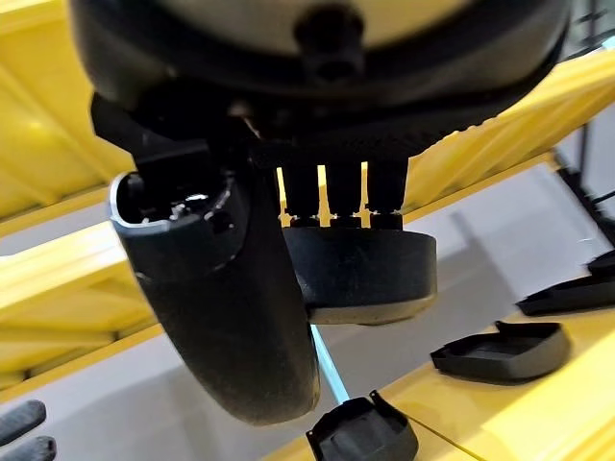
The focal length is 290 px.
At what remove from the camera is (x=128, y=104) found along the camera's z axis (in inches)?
2.19

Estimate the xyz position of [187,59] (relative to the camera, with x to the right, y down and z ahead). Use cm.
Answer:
(-1.9, -2.9, 4.7)

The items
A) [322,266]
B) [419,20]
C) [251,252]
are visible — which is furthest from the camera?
[322,266]

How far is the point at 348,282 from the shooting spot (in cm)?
9.6

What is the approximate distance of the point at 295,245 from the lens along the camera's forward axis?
100 millimetres

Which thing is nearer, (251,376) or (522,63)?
(522,63)

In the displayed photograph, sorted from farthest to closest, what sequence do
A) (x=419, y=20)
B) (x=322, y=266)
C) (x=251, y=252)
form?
(x=322, y=266)
(x=251, y=252)
(x=419, y=20)

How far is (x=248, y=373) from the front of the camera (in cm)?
7.7

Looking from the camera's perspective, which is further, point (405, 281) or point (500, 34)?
point (405, 281)

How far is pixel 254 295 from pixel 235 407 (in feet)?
0.133

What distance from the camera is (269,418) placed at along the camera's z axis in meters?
0.088

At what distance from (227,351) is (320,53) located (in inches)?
2.68

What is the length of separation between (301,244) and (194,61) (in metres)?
0.063

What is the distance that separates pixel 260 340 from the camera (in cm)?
7.3

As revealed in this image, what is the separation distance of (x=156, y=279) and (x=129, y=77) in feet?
0.130

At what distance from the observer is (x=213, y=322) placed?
0.069 metres

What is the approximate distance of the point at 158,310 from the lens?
0.069 m

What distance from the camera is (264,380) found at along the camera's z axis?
0.079 metres

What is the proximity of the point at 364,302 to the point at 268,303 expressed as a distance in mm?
38

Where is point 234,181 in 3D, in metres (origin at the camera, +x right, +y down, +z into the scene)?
(-0.016, -0.013, 0.062)

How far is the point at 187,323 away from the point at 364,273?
0.057 meters

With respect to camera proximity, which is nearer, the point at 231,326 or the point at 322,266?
the point at 231,326

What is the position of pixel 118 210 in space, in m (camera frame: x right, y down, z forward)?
(-0.040, -0.006, 0.062)
